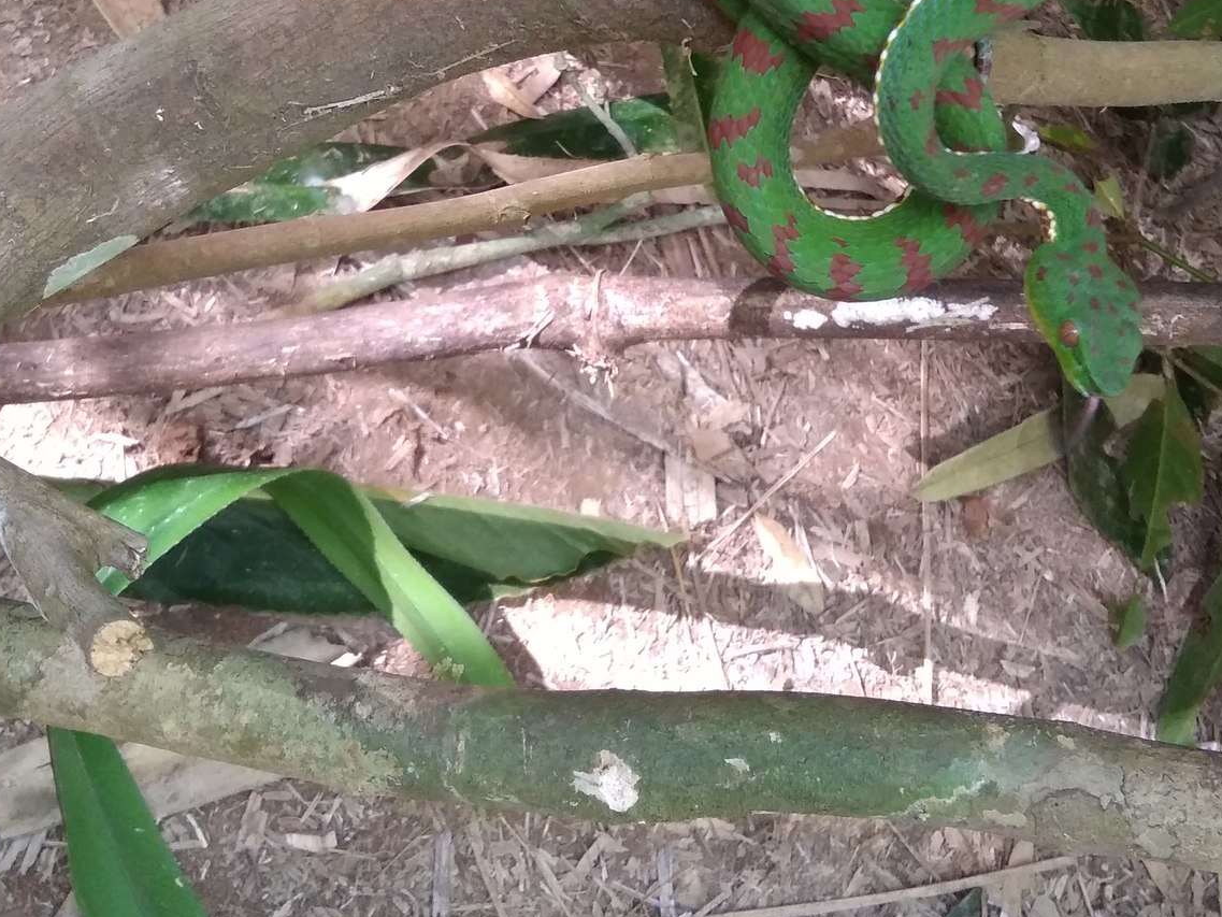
> Taking depth into account, what's the distance between the thin twig at column 723, row 916 and the long blade-like leaf at column 301, row 581? (Unit: centimeters)
roughly 17.9 cm
